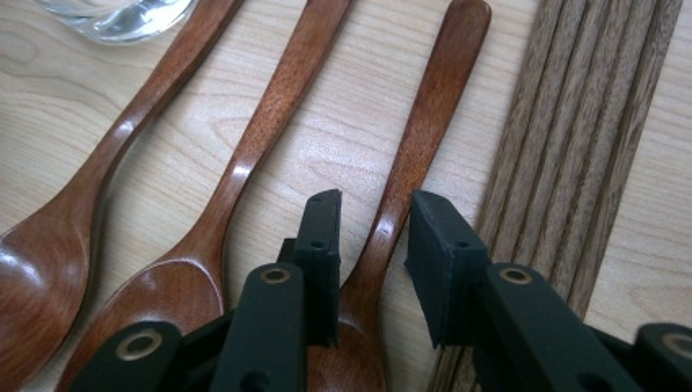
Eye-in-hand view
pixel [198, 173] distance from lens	13 centimetres
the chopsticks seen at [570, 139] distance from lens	11 centimetres
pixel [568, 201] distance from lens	11 centimetres
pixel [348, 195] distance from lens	12 centimetres
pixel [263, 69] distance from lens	13 centimetres
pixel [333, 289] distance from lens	7 centimetres
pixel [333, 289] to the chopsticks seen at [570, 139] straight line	9 centimetres
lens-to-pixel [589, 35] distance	12 centimetres
